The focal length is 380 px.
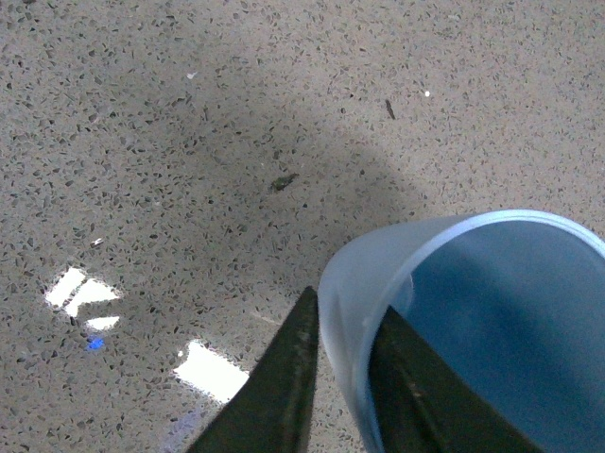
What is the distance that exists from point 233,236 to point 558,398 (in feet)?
0.428

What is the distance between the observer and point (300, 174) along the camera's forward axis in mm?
180

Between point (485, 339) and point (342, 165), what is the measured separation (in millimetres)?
100

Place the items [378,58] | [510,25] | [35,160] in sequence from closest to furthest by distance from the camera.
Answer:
1. [35,160]
2. [378,58]
3. [510,25]

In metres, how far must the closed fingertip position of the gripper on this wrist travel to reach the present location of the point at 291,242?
0.079

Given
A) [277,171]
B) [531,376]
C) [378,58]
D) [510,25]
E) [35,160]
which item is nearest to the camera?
[531,376]

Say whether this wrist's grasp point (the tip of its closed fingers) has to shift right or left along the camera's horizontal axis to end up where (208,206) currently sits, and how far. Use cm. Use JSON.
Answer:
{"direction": "left", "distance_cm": 5.0}

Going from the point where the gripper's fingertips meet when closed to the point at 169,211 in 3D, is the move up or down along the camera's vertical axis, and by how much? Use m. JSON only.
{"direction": "up", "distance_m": 0.030}

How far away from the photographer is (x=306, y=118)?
0.597 ft

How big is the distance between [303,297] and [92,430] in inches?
4.66

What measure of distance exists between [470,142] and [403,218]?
0.065m

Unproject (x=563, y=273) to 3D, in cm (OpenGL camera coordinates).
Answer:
(7.6, -1.2, -10.8)

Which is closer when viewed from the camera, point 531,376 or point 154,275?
point 531,376

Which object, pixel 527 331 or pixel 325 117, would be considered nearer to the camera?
pixel 527 331

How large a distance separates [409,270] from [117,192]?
0.412ft

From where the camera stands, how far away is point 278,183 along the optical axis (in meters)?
0.176

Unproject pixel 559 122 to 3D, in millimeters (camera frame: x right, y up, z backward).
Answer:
(167, 72, -243)

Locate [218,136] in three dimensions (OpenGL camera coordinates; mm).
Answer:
(-37, 42, -167)

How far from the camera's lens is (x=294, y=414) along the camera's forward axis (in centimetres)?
6.1

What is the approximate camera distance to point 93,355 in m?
0.149

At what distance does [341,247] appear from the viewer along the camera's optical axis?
182mm

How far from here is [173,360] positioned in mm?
159

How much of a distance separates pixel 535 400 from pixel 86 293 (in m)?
0.164

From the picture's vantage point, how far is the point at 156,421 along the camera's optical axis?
0.513ft

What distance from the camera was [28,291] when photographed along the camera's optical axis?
0.142 meters

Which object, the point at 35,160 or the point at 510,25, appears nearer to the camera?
the point at 35,160

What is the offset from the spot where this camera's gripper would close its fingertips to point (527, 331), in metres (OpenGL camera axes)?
(0.067, -0.012, -0.025)
